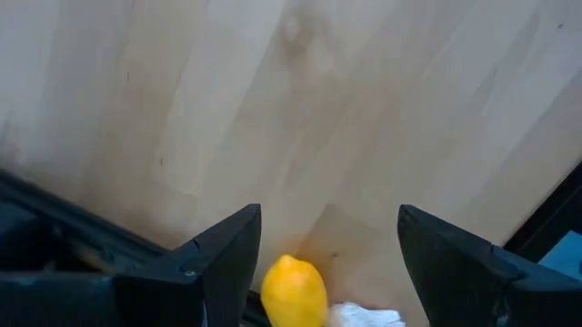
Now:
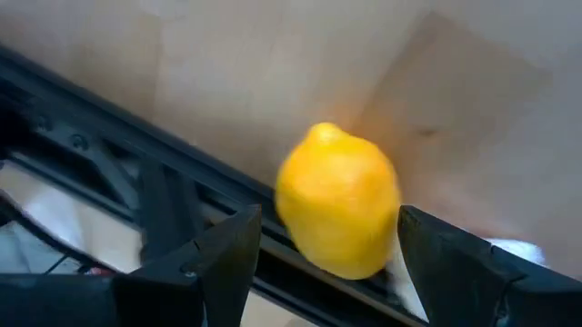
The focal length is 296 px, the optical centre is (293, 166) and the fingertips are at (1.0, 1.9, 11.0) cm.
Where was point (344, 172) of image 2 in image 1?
[297, 281]
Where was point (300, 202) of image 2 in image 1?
[276, 301]
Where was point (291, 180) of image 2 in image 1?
[271, 288]
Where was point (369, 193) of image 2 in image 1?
[310, 291]
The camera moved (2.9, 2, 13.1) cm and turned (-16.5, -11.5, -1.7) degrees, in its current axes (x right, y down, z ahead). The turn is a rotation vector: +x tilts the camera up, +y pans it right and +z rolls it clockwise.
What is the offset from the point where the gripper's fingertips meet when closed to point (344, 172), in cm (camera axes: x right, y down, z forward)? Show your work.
In image 1: (297, 281)
Lens distortion: small, but the point shifts too little to triangulate reliably
Estimated depth ≈ 11.5 cm
Right of the camera = (x - centre x) × depth / focal length = (344 - 293) × 11.5 / 296 = 2.0 cm
Down from the camera = (y - centre y) × depth / focal length = (172 - 166) × 11.5 / 296 = 0.2 cm
Offset = (right, down, depth) - fingertips = (2.0, 0.2, 11.5) - (1.0, 1.9, 11.0) = (1.0, -1.7, 0.5) cm
Would the fingertips close on that exact spot? maybe
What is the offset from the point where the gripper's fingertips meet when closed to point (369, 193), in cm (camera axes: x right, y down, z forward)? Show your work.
In image 1: (310, 291)
Lens distortion: small
With the camera's turn undone = (310, 291) rotated by (16.5, 11.5, 1.7) degrees = (366, 202)
Parallax in y = 202 - 193 = 9 px, too small to triangulate
Estimated depth ≈ 11.5 cm
Right of the camera = (x - centre x) × depth / focal length = (369 - 293) × 11.5 / 296 = 3.0 cm
Down from the camera = (y - centre y) × depth / focal length = (193 - 166) × 11.5 / 296 = 1.0 cm
Offset = (right, down, depth) - fingertips = (3.0, 1.0, 11.5) - (1.0, 1.9, 11.0) = (2.0, -0.9, 0.5) cm
Would the fingertips close on that exact spot? maybe
